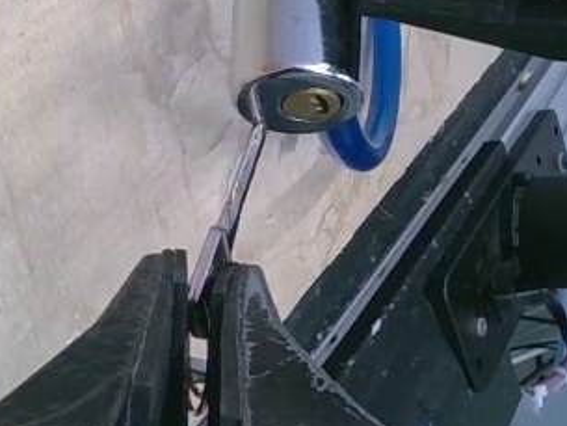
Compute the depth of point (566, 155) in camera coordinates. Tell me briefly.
It's 53.6 centimetres away.
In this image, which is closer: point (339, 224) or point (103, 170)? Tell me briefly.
Point (103, 170), I think.
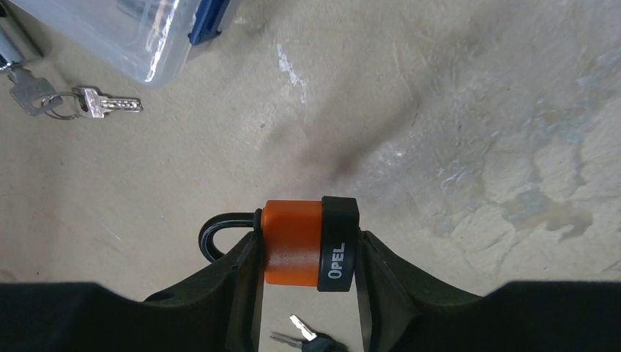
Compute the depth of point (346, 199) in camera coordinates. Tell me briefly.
It's 14.4 centimetres away.
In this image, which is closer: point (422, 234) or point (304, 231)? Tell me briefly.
Point (304, 231), I think.
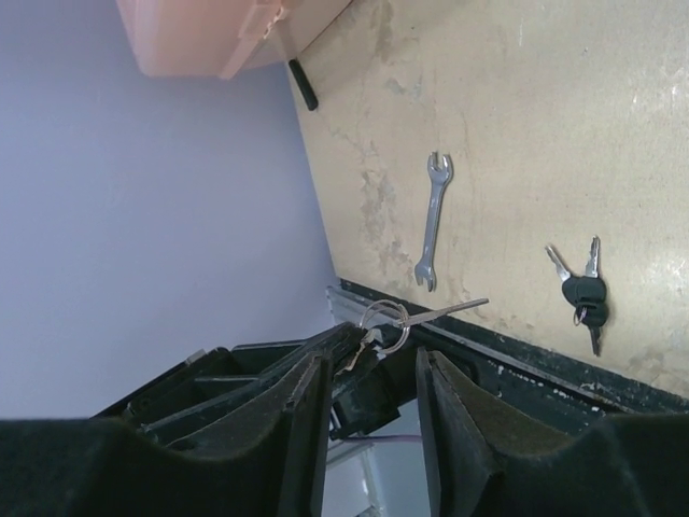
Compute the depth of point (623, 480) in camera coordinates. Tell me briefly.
It's 3.0 centimetres away.
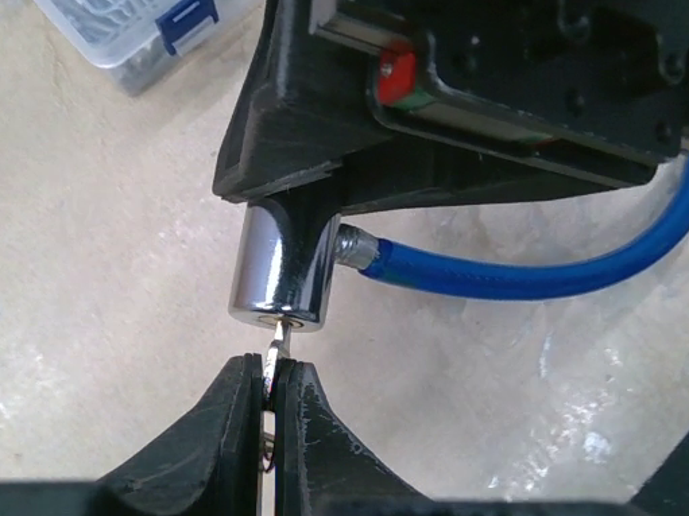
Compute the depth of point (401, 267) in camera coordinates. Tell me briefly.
It's 16.8 centimetres away.
